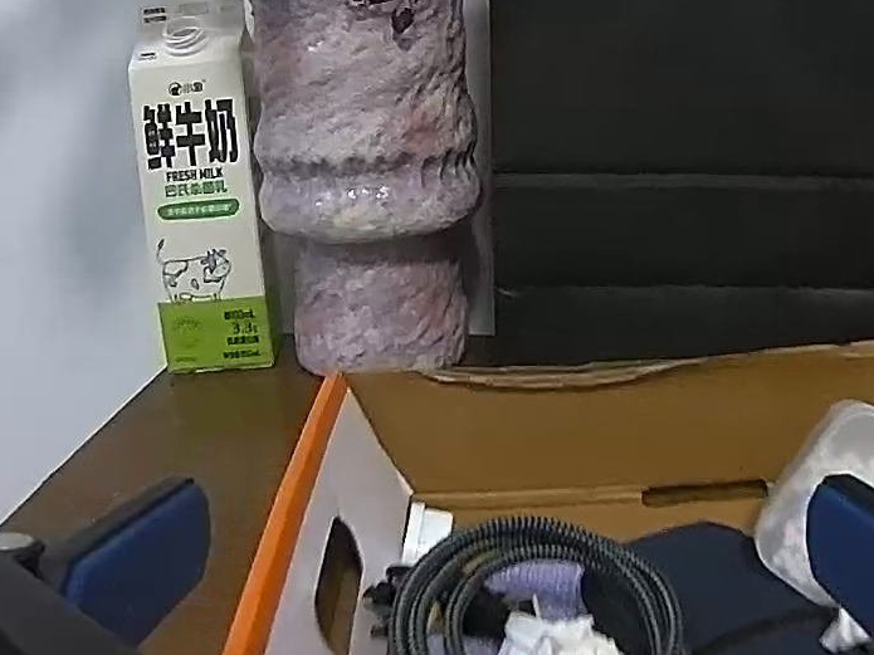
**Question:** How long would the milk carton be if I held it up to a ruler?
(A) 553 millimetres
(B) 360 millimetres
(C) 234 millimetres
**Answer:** C

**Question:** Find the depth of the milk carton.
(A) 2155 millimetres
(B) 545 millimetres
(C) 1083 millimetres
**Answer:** B

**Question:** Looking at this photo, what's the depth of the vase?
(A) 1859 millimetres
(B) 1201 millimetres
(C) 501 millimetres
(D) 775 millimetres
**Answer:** C

